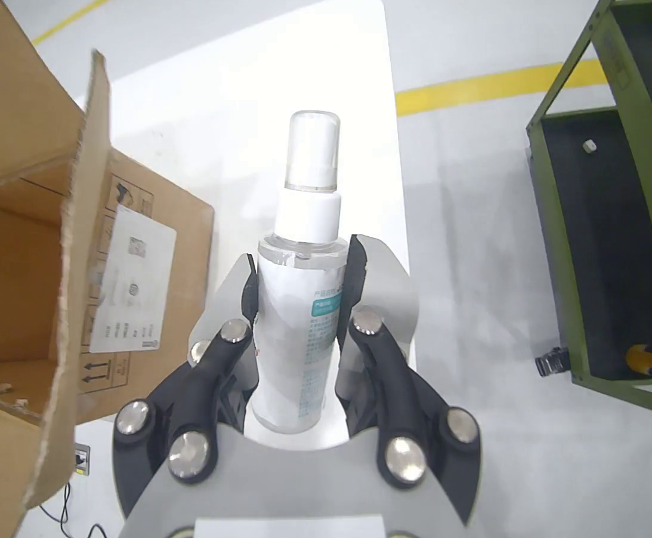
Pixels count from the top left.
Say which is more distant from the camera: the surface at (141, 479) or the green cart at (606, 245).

the green cart at (606, 245)

